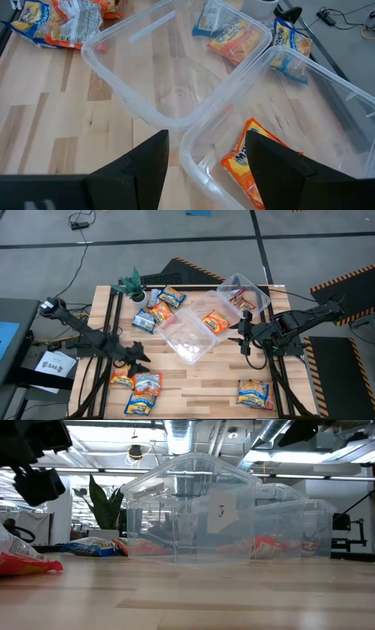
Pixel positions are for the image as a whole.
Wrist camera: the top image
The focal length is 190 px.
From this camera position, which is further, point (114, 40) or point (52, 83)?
point (52, 83)

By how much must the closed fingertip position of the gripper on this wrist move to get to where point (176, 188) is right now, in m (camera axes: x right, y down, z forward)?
(-0.032, 0.118, 0.203)

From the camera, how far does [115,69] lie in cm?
43.1

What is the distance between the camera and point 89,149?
33.1 centimetres

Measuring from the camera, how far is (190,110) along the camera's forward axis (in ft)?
1.293

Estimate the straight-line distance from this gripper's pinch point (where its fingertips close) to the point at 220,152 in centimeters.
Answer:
25.8

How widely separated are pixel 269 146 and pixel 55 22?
547 millimetres

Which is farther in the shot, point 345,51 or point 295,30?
point 345,51

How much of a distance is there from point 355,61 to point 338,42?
30.5cm

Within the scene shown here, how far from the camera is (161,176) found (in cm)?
9.0

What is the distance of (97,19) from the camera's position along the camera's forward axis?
0.458m

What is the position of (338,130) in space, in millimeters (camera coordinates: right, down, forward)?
(322, 54, 410)

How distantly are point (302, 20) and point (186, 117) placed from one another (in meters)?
2.651

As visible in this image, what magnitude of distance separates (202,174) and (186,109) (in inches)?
8.52

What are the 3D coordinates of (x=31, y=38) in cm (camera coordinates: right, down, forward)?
(-35.9, -15.2, 42.5)

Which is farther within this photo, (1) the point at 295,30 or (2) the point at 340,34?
(2) the point at 340,34

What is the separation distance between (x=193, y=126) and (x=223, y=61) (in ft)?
1.002

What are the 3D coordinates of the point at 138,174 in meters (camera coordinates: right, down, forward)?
(-0.017, 0.022, 0.061)

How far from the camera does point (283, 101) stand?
438 millimetres

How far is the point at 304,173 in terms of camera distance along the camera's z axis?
60 millimetres

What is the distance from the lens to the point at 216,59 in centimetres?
47.8

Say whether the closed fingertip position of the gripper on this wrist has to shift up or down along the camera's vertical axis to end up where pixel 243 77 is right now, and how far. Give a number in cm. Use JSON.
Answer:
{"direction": "up", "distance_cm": 5.8}

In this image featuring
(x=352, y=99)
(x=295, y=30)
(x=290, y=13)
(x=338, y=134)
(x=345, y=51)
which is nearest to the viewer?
(x=352, y=99)

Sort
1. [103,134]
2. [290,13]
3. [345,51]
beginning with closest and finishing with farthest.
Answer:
[103,134] → [290,13] → [345,51]

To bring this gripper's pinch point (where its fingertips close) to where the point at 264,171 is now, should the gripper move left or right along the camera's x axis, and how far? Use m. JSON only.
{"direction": "right", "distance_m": 0.022}

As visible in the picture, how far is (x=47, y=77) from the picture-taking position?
15.84 inches

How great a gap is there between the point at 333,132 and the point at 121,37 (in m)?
0.461
